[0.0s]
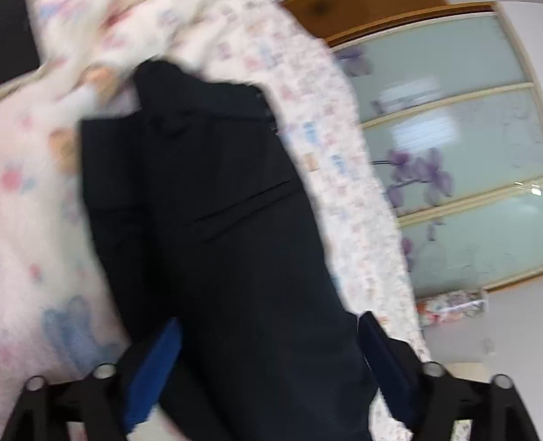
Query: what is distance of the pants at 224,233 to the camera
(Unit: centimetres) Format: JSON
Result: {"estimate_cm": 15}
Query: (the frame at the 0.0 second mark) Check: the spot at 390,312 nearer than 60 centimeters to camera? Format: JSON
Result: {"estimate": false}
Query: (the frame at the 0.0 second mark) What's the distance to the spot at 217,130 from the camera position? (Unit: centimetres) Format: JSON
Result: {"estimate_cm": 16}
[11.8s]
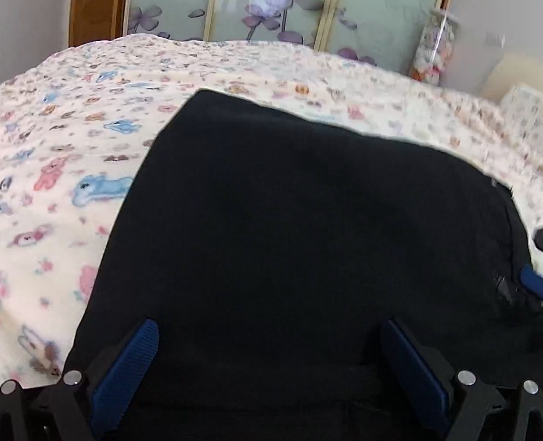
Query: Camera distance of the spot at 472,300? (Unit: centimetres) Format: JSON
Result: {"estimate_cm": 12}
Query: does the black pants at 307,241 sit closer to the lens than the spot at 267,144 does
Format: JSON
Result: {"estimate": true}
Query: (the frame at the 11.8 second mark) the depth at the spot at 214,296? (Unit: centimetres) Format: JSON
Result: {"estimate_cm": 11}
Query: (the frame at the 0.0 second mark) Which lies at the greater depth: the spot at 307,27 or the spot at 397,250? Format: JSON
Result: {"estimate": "spot at 307,27"}
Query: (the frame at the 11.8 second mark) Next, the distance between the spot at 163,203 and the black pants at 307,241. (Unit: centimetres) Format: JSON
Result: {"estimate_cm": 8}
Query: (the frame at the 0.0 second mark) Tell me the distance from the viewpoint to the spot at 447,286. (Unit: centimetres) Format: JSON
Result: {"estimate_cm": 205}
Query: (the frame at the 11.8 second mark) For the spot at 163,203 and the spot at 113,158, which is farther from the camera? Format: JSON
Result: {"estimate": "spot at 113,158"}
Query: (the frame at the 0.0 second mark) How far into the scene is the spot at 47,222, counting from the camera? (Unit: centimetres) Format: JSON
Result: {"estimate_cm": 7}
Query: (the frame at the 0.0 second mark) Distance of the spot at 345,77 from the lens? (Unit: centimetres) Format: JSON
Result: {"estimate_cm": 196}
